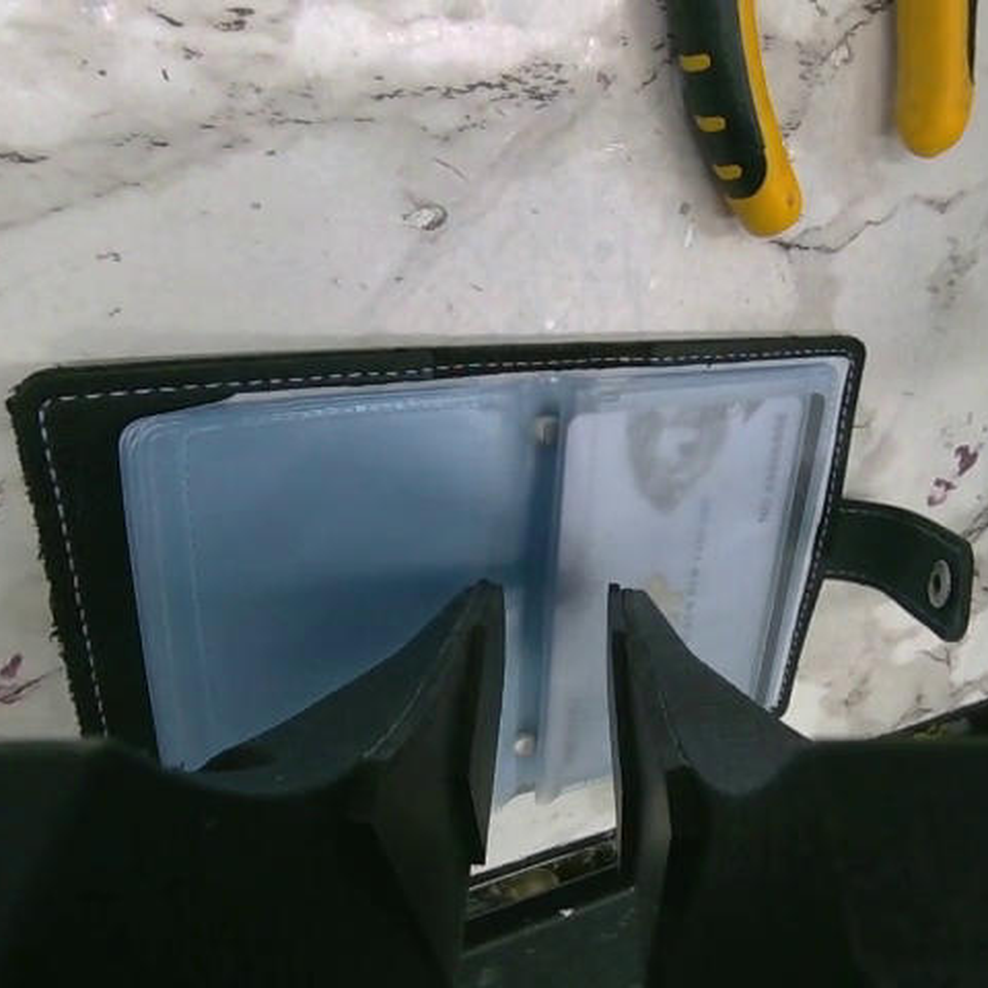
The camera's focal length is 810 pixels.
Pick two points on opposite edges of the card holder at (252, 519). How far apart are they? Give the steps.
Real size ≈ 16.1 cm
Edge pixels: (52, 587), (969, 558)
Apparent size = √((969 - 52)² + (587 - 558)²) = 917 px
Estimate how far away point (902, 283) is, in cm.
18.2
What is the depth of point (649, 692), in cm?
9.3
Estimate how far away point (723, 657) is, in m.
0.189
